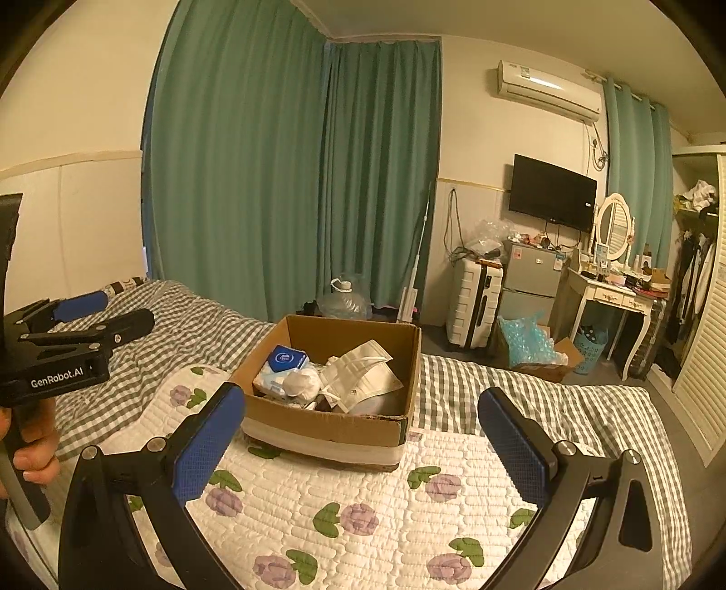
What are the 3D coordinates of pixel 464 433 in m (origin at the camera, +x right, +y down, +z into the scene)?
(0.156, 0.196, 0.376)

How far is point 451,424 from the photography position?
1.268 ft

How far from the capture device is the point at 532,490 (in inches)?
2.31

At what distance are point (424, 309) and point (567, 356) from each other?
3.914 ft

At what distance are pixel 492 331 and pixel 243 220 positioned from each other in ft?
5.44

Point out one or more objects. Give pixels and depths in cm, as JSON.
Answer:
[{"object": "cardboard box", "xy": [326, 435], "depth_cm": 28.1}, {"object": "checked bedspread", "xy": [522, 390], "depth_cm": 46.1}, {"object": "blue-and-white tissue pack", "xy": [282, 367], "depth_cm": 36.2}]

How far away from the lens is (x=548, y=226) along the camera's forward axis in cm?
169.9

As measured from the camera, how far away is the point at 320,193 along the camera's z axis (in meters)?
2.10

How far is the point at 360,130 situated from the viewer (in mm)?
1928

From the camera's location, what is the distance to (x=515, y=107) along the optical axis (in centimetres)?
148.9

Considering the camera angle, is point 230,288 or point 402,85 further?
point 402,85

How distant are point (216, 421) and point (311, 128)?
86.12 inches

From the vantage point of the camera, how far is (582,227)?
157.3cm

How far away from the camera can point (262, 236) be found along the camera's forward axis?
5.145ft

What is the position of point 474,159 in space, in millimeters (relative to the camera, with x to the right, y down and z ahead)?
(826, -1074, 1747)

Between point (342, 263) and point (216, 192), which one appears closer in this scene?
point (216, 192)

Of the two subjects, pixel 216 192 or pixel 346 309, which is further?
pixel 346 309

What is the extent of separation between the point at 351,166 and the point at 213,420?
2.27m
